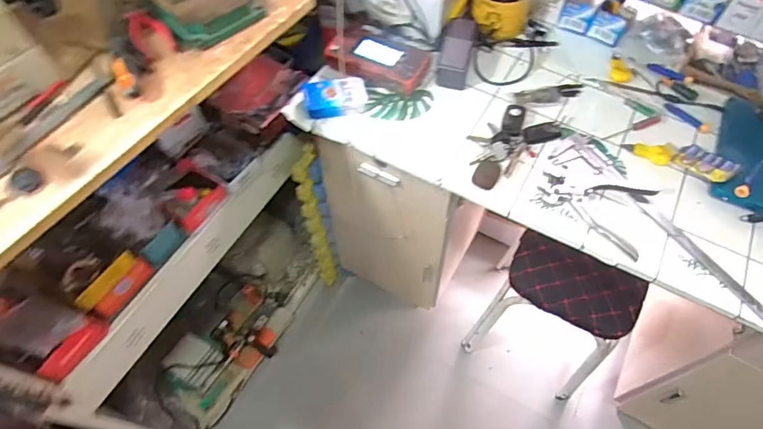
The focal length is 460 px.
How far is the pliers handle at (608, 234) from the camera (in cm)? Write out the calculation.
Opposite edges: (569, 203), (638, 258)
Real size ≈ 13.3 cm
Apparent size = √((638 − 569)² + (258 − 203)²) = 88 px
Distance = focal length × real size / apparent size = 460 × 13.3 / 88 = 69.5 cm
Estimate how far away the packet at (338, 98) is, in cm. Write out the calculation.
Opposite edges: (302, 102), (368, 94)
Real size ≈ 11.1 cm
Apparent size = √((368 − 302)² + (102 − 94)²) = 66 px
Distance = focal length × real size / apparent size = 460 × 11.1 / 66 = 77.4 cm
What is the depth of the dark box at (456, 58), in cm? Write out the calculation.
Opposite edges: (463, 17), (448, 88)
Real size ≈ 13.2 cm
Apparent size = √((463 − 448)² + (88 − 17)²) = 73 px
Distance = focal length × real size / apparent size = 460 × 13.2 / 73 = 83.2 cm
